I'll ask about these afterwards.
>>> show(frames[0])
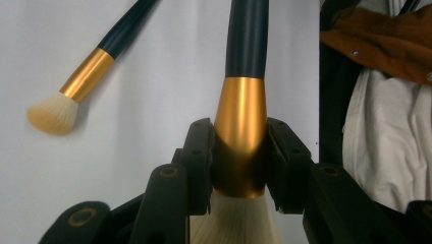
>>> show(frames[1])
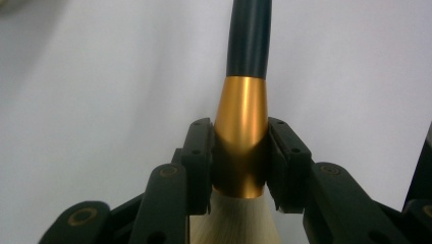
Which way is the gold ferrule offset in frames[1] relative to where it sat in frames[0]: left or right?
right
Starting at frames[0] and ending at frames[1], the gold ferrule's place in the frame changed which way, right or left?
right
